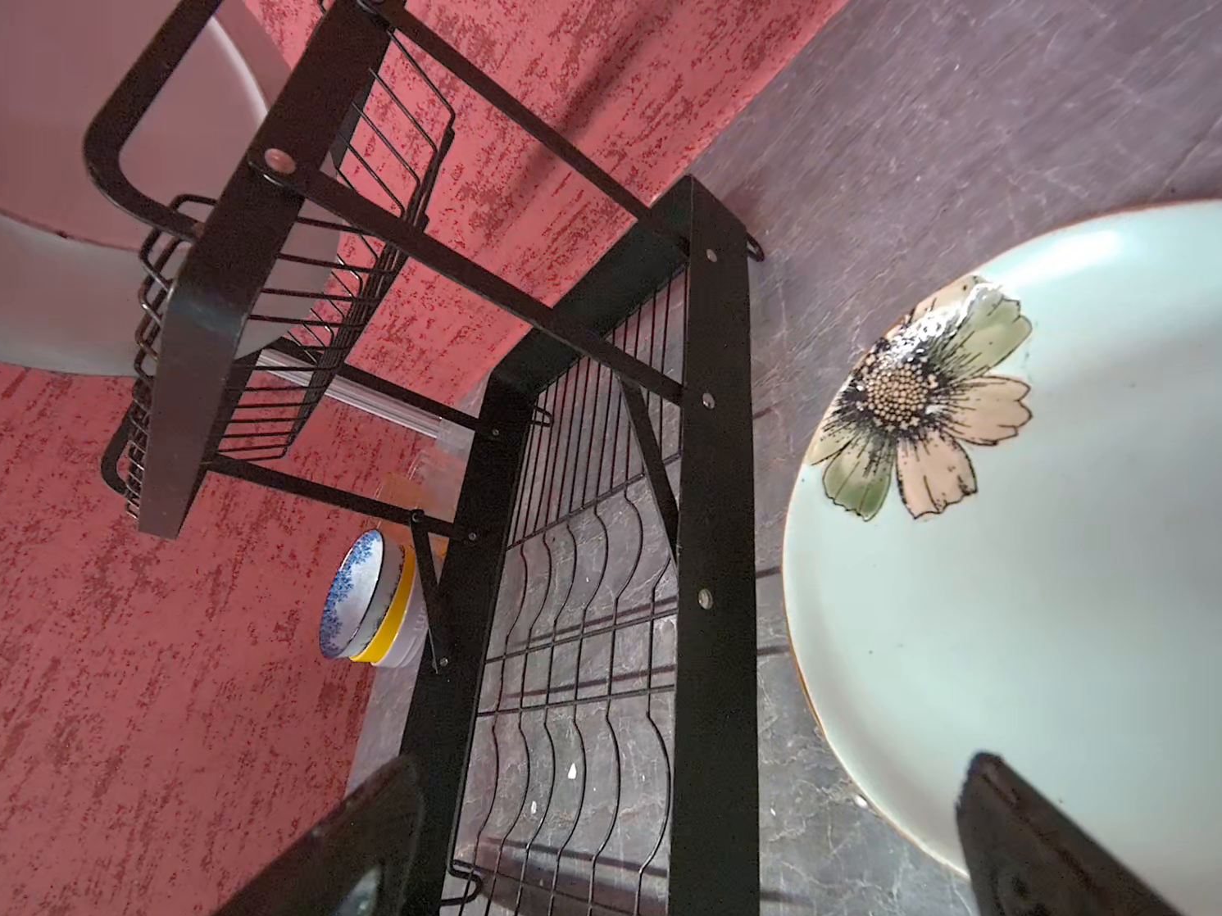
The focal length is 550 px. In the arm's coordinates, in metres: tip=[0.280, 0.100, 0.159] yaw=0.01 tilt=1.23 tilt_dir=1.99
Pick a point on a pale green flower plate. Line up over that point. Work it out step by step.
Pale green flower plate: pixel (1139, 596)
Spot straight below the gripper: (1016, 819)
Error right in the image ≈ 0.056 m
Error up in the image ≈ 0.051 m
Image right, in the arm's axes = (cos(yaw), sin(yaw)) = (cos(0.01), sin(0.01)) = (1.000, 0.010)
Image up, in the arm's axes = (-sin(yaw), cos(yaw)) = (-0.010, 1.000)
Move = error right * image right + error up * image up = 0.056 * (1.000, 0.010) + 0.051 * (-0.010, 1.000) = (0.055, 0.052) m
New position = tip + move = (0.280, 0.100) + (0.055, 0.052) = (0.335, 0.152) m
Distance to move = sqrt(0.055^2 + 0.052^2) = 0.076 m
Already lined up (within 0.02 m)? 0.076 >= 0.02, so no
